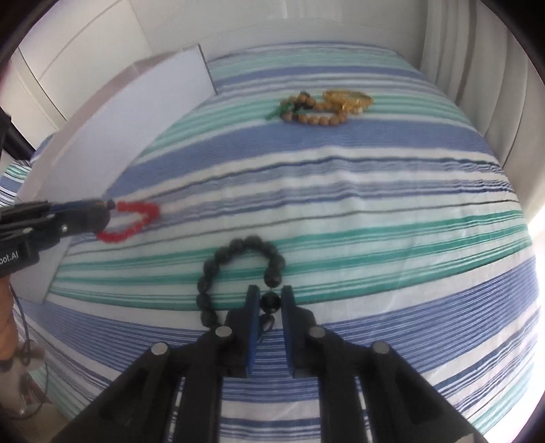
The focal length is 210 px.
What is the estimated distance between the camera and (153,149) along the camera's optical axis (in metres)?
0.243

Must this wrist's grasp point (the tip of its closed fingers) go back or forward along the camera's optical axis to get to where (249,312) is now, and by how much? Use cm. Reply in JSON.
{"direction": "back", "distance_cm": 4.3}

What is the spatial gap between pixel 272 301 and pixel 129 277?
14.6 cm

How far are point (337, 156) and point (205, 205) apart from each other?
0.127 meters

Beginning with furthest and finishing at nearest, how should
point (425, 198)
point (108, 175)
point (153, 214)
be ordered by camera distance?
point (108, 175)
point (153, 214)
point (425, 198)

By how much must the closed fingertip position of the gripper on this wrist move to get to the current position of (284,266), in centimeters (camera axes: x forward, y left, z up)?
(1.4, -0.8, 1.3)

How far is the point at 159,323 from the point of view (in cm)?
14.2

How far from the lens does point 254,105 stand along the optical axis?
240 mm

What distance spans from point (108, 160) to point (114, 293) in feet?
0.573

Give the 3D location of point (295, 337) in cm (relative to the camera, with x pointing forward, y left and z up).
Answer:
(7.4, -0.9, -4.0)

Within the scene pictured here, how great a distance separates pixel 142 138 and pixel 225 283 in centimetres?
23.8

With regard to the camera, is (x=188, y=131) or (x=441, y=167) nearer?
(x=441, y=167)

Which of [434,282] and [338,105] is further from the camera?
[338,105]

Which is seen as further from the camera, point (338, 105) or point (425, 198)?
point (338, 105)

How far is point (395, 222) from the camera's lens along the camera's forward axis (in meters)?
0.142

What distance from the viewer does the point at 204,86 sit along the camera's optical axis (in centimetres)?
25.2

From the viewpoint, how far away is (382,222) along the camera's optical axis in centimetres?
14.4

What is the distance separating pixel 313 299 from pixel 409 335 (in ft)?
0.245

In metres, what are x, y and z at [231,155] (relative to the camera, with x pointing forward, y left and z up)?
(0.201, 0.040, 0.078)

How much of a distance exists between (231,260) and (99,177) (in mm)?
231

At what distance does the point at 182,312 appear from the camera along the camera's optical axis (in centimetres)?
14.3

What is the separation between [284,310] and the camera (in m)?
0.095

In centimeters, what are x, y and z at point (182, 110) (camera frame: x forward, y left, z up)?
(25.3, 13.1, 18.0)

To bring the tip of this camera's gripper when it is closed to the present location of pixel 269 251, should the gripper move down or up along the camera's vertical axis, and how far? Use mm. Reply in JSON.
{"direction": "up", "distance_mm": 24}

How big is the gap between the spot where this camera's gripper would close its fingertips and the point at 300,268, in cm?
2.6

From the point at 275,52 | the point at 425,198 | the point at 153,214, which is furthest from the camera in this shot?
the point at 275,52

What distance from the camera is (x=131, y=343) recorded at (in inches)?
5.40
